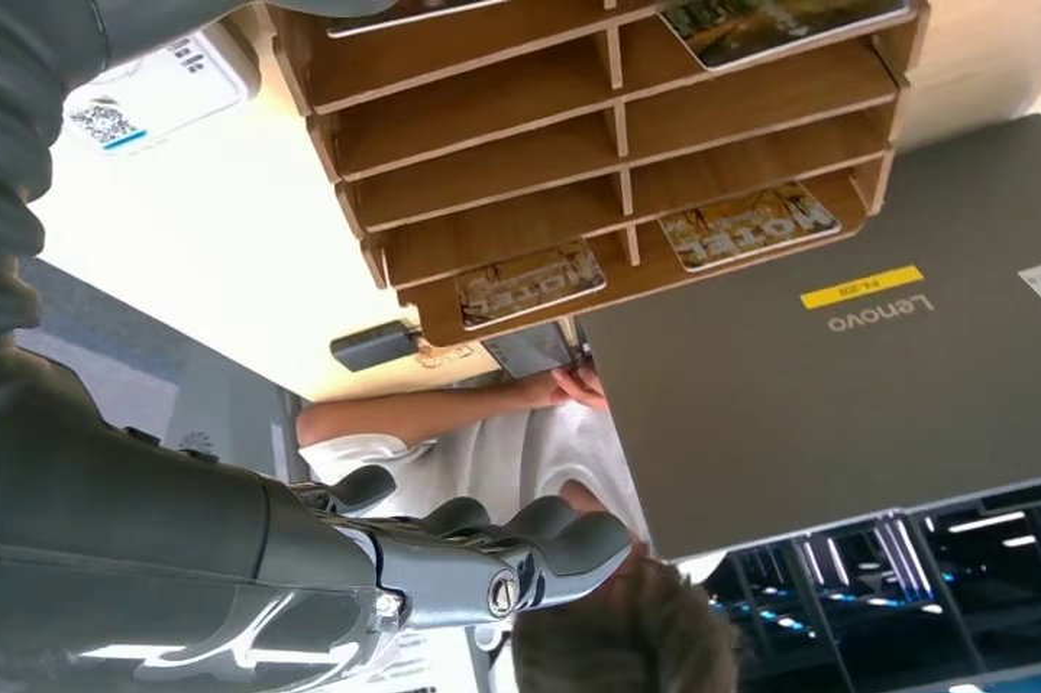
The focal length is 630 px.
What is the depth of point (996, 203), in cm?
40.4
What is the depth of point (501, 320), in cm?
22.6
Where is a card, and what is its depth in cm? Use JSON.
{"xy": [731, 230], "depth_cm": 22.5}
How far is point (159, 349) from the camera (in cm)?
192.2
